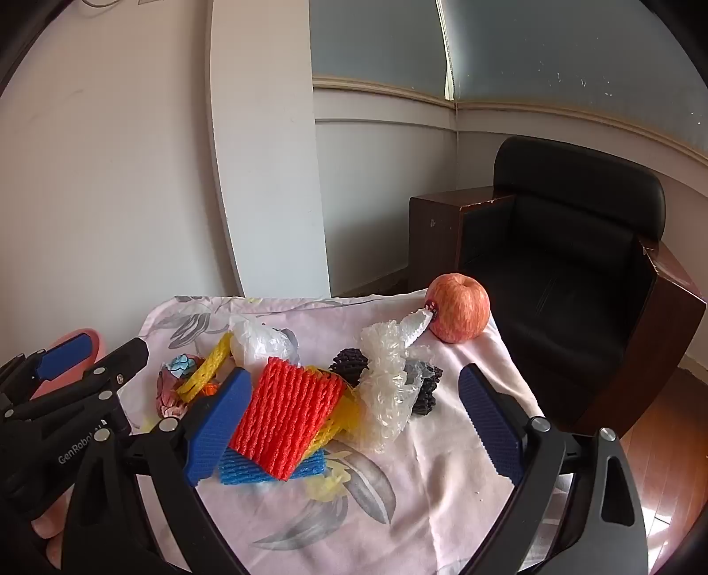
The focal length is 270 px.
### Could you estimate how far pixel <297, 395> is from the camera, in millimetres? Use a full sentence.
From the lens, pixel <297, 395> is about 194 mm away.

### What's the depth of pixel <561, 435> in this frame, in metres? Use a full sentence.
Pixel <561, 435> sits 0.058 m from the camera.

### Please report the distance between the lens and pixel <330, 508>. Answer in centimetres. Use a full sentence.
The camera is separated from pixel <330, 508> by 15.5 cm.

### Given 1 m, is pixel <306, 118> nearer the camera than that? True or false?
True.

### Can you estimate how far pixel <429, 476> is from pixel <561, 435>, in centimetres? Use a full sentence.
The actual distance between pixel <561, 435> and pixel <429, 476> is close to 15.5 cm.

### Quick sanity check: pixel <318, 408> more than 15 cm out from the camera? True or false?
True.

